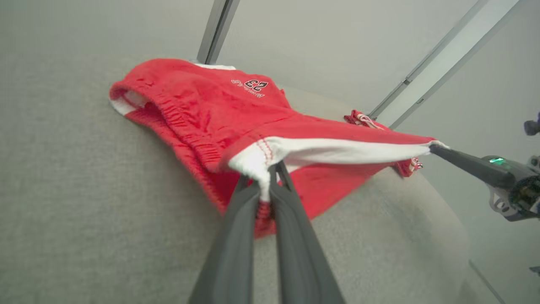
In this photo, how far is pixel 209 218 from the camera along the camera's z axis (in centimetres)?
17.4

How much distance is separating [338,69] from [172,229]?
0.881 metres

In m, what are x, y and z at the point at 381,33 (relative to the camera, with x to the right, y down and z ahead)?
(0.442, -0.444, 0.807)

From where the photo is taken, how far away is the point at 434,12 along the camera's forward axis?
825mm

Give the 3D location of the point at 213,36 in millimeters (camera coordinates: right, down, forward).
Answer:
(-162, -312, 593)

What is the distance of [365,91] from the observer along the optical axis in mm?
1038

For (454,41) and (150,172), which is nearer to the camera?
(150,172)

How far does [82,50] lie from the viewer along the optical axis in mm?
255

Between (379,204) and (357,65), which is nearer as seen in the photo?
(379,204)

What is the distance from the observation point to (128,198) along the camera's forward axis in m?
0.153

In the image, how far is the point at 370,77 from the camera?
38.54 inches

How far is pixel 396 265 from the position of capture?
0.250m

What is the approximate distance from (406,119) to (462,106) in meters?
0.304

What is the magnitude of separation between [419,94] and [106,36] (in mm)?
1391

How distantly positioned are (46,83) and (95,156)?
110 millimetres

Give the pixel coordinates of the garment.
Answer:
[219,114]

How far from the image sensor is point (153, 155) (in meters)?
0.189

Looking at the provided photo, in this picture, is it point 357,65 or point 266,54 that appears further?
point 357,65
